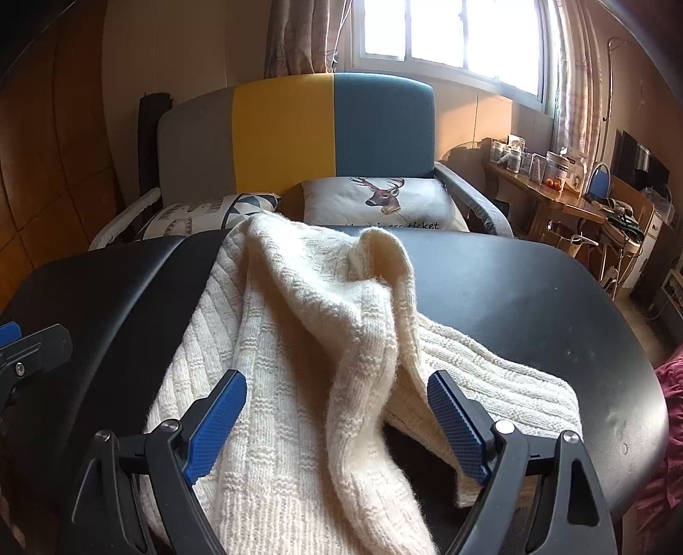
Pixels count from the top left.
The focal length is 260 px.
Find the depth of pixel 201,197.
About 88.3 cm.
Of pixel 480,442 and pixel 531,180, which sits deeper in the scene?
Pixel 531,180.
So how far away from us is pixel 228,151 in this picture?
About 79.8 cm.
Is pixel 140,315 less than 21 cm out from the lens? Write 1 for yes and 0 for no.
0
